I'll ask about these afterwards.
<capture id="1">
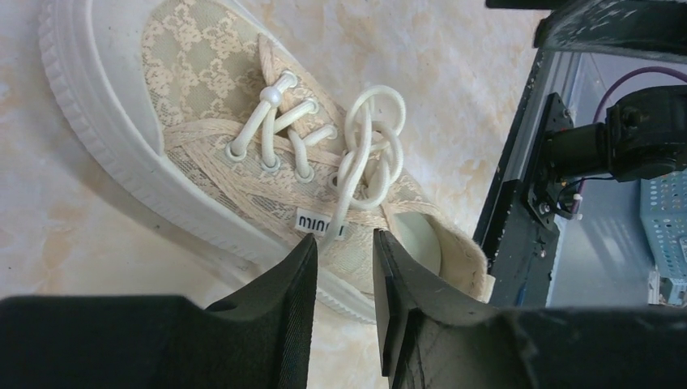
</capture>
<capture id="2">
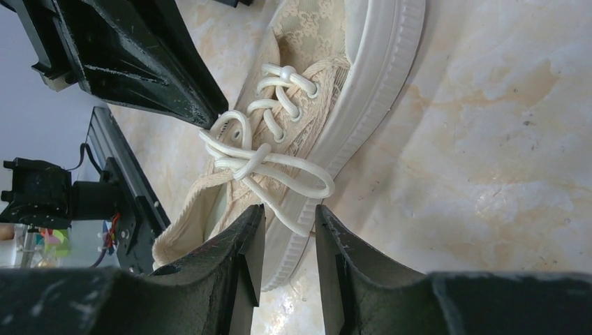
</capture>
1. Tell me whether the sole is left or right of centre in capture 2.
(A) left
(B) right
B
